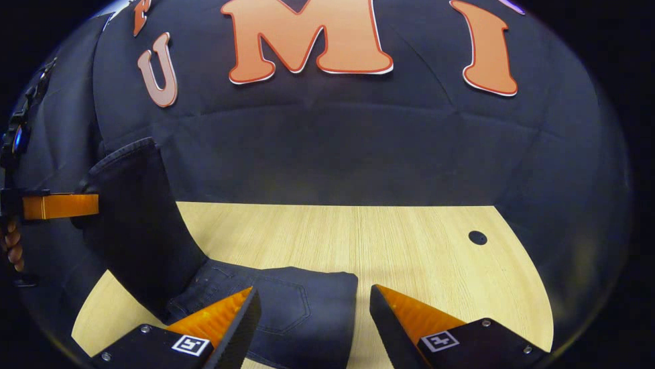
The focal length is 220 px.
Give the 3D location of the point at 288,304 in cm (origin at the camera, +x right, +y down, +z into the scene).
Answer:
(-5.8, 21.4, 28.5)

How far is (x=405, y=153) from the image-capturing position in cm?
47.5

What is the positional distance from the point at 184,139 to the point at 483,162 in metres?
0.85

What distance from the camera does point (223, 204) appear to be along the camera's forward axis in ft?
2.12

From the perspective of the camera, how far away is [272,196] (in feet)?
2.05

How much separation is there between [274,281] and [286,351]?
0.14 m

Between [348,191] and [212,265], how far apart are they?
1.291 feet

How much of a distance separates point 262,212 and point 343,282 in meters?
0.35

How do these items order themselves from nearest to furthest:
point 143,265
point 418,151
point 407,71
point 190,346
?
point 190,346 → point 143,265 → point 407,71 → point 418,151

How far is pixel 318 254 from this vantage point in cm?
43.6

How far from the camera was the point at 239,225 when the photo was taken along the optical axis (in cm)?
54.4

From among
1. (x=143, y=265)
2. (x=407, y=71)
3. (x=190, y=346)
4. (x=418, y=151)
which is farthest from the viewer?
(x=418, y=151)

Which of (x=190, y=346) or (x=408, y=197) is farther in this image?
(x=408, y=197)

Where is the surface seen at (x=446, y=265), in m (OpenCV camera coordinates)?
(0.256, 0.184, 0.373)

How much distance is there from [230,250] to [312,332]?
302 mm

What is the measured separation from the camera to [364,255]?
42.4cm

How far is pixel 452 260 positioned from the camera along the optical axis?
381 mm

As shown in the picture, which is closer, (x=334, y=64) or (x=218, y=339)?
(x=218, y=339)

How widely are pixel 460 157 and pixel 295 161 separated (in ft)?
1.36

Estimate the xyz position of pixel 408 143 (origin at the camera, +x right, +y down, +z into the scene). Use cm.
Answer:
(18.5, -10.7, 45.9)

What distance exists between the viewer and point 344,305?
293 mm

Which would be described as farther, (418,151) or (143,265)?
(418,151)

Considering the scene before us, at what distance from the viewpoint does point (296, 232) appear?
19.84 inches
